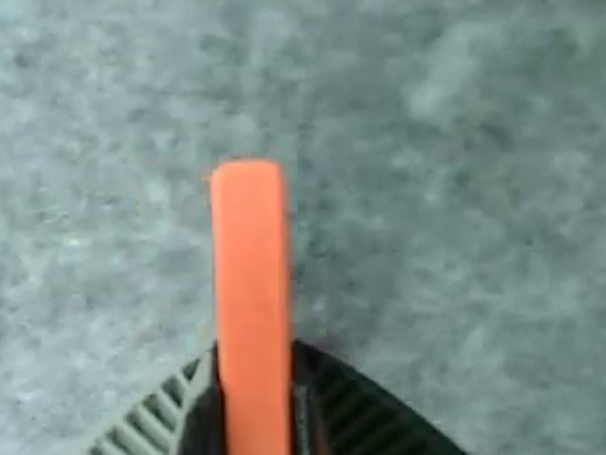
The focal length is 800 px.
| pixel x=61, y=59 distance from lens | 0.13 m |
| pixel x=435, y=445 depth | 0.10 m |
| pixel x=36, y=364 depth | 0.14 m |
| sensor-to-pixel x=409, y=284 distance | 0.14 m |
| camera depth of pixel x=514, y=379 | 0.14 m |
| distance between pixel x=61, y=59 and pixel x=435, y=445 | 0.08 m |
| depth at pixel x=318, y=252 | 0.13 m |
